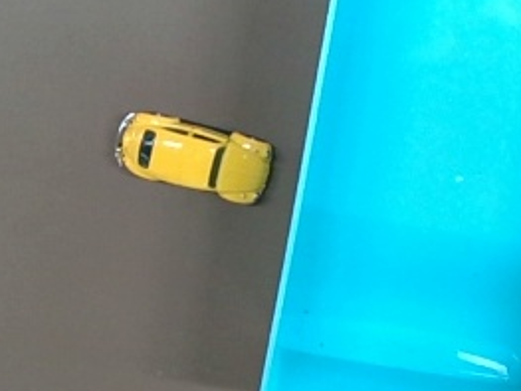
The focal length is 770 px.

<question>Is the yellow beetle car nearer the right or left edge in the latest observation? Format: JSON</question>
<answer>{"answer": "left"}</answer>
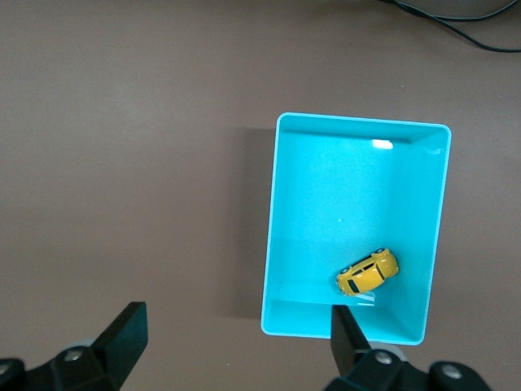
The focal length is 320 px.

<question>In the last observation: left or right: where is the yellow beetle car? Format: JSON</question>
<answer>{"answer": "right"}</answer>
